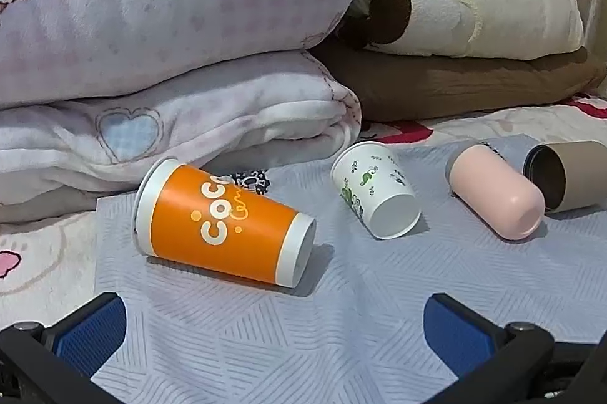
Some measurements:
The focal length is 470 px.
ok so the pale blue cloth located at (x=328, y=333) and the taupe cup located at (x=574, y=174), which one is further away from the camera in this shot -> the taupe cup
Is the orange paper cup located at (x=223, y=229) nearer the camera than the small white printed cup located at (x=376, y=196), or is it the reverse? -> the orange paper cup
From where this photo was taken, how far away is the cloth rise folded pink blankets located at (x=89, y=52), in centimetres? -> 41 cm
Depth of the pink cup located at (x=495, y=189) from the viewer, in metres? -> 0.42 m
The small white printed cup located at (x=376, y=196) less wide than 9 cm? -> yep
